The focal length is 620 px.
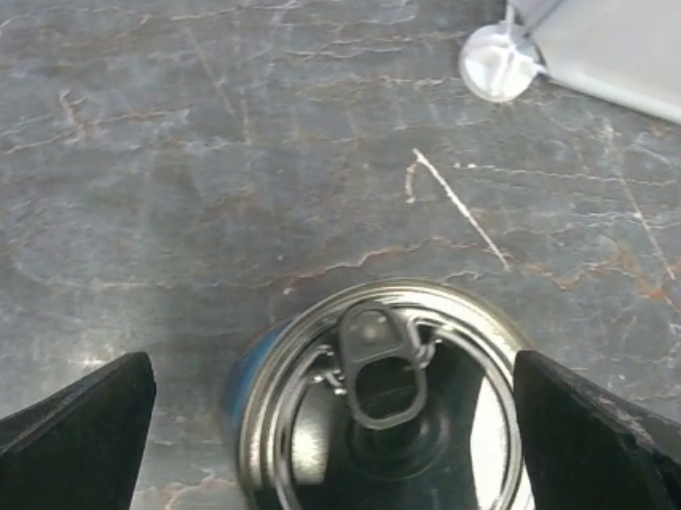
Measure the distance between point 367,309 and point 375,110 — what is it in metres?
0.153

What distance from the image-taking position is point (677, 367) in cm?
29.6

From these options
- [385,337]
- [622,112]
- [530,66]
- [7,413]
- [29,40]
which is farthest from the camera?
[622,112]

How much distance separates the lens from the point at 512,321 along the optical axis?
0.921 feet

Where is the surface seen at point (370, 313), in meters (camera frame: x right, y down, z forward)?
(0.007, 0.014, 0.150)

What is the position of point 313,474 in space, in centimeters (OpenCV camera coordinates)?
(-0.7, 5.3, 14.8)

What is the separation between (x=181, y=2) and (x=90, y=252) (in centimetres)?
11.4

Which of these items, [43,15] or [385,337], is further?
[43,15]

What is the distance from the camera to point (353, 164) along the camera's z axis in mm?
276

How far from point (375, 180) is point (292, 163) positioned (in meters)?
0.037

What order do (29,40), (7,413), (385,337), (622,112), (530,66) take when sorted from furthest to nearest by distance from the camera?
(622,112) > (530,66) > (29,40) > (7,413) > (385,337)

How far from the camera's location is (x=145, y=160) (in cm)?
25.6

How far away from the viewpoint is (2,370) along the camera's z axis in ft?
0.761

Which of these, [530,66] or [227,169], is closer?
[227,169]

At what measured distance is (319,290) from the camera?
263 millimetres

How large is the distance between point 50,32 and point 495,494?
0.241 meters

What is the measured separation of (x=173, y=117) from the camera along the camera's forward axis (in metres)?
0.262

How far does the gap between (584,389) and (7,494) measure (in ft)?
0.313

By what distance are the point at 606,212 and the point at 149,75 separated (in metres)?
0.218

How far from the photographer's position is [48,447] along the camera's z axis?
9.4cm

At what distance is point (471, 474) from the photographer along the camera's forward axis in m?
0.153

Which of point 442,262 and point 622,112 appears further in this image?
point 622,112

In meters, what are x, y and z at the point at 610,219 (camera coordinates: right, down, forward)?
(0.130, -0.017, 0.300)
